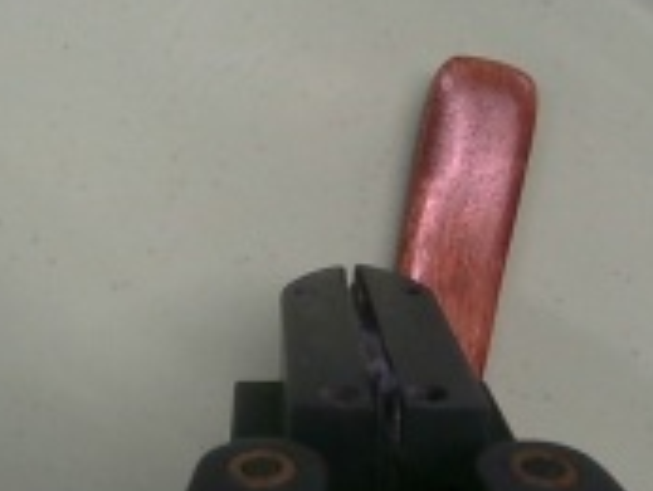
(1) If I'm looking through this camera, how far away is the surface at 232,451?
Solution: Depth: 7.0 cm.
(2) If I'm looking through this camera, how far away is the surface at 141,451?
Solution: Depth: 11.4 cm.
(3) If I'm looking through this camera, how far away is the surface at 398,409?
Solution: Depth: 7.6 cm.
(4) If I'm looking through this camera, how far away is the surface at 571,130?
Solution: Depth: 13.0 cm.
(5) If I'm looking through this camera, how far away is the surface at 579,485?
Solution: Depth: 6.8 cm.
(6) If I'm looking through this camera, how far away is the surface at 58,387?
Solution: Depth: 11.7 cm.
